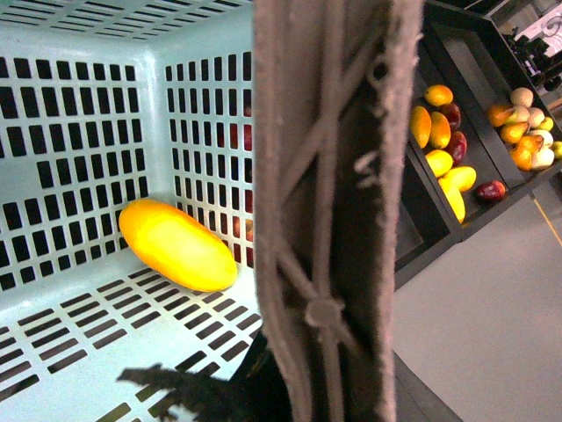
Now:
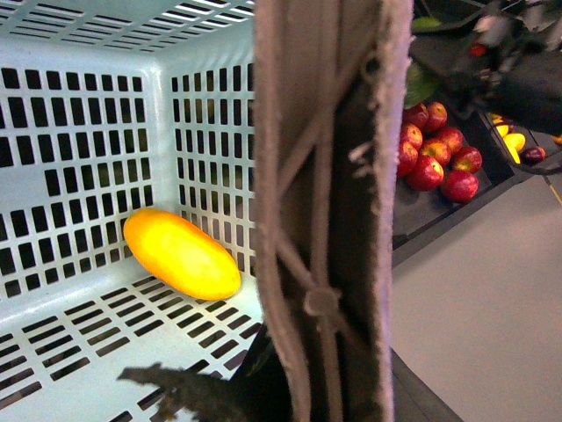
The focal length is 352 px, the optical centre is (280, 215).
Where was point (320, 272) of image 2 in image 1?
moved
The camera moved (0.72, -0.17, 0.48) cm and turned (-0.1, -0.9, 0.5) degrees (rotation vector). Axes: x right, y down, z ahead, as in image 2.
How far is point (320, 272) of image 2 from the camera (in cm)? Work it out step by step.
Match in image 1: it moved, so can't triangulate
Depth ≈ 6.0 cm
